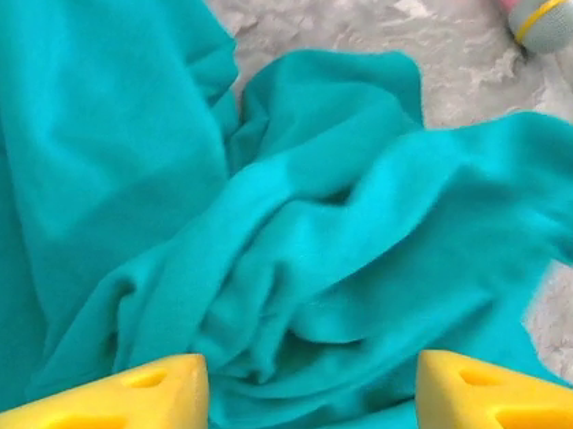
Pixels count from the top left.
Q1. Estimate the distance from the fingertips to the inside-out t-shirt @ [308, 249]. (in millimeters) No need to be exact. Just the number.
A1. 40

